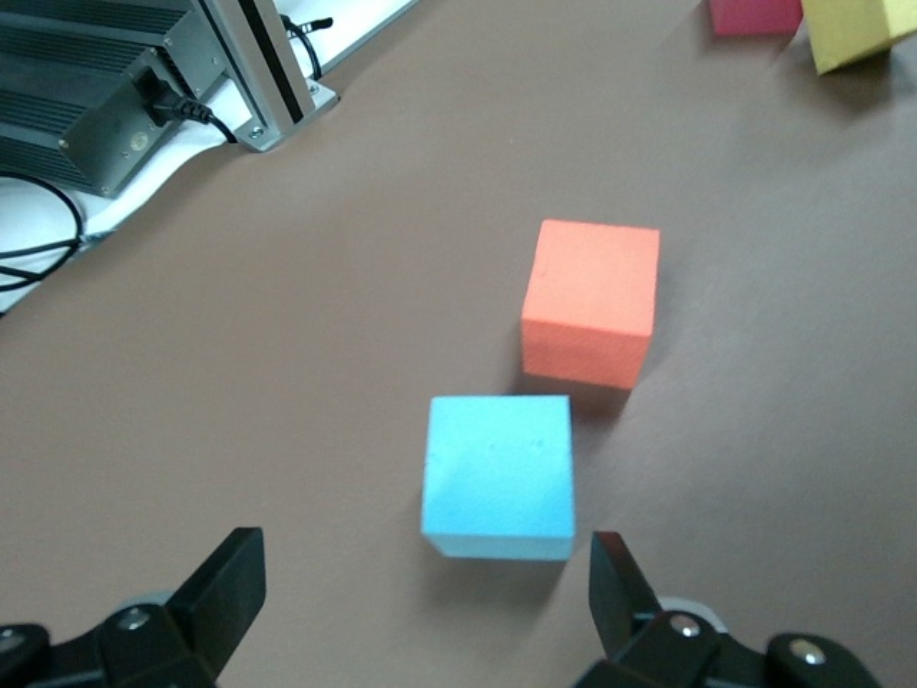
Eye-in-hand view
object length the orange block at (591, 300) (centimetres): 8.3
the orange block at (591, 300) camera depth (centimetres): 26.3
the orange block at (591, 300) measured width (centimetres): 5.9
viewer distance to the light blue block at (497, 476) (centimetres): 22.7
